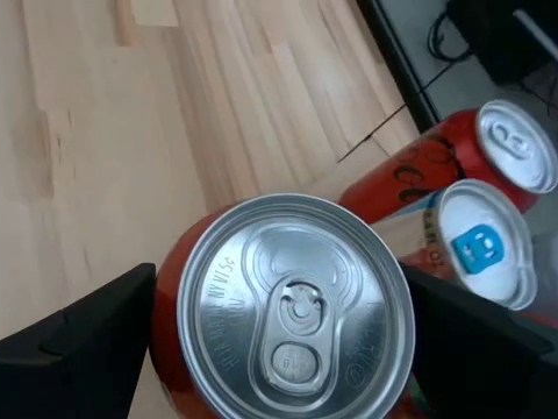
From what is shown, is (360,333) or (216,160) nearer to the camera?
(360,333)

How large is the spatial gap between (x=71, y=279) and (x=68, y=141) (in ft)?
0.350

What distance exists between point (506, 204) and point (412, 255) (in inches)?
1.87

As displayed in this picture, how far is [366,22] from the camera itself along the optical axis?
49.5 cm

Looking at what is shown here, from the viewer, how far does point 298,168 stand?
0.357 m

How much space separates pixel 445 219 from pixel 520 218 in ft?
0.130

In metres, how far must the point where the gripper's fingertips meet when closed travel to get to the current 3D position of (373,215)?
0.159

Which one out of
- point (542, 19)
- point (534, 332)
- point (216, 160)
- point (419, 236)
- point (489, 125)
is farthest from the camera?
point (542, 19)

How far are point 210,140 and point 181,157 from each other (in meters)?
0.034

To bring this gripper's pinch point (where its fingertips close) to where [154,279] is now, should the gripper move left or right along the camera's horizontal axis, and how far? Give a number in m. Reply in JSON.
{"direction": "left", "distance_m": 0.032}

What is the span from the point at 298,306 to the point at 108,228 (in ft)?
0.721

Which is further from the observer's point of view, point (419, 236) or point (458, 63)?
point (458, 63)

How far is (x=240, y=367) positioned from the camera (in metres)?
0.074

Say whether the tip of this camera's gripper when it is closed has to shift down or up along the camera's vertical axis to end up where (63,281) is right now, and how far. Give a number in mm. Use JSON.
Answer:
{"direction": "down", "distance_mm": 28}

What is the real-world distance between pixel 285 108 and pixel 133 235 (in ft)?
0.655

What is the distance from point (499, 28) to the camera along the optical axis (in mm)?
2057

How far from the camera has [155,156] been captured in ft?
0.979

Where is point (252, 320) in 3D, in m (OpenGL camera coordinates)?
(-0.006, -0.023, -0.078)

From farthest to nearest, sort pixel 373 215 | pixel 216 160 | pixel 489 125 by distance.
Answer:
pixel 216 160 → pixel 373 215 → pixel 489 125

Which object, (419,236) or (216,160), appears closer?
(419,236)

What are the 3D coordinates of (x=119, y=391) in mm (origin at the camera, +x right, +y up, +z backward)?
(-34, -39, -77)

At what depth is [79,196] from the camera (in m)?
0.260

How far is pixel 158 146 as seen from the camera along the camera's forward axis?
0.995ft

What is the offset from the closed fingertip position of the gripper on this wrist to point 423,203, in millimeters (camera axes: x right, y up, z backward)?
(57, 22, -45)

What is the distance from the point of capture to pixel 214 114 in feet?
1.114

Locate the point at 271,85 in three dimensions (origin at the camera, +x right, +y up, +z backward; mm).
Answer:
(-9, 126, -384)

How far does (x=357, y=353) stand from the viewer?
8.2 cm
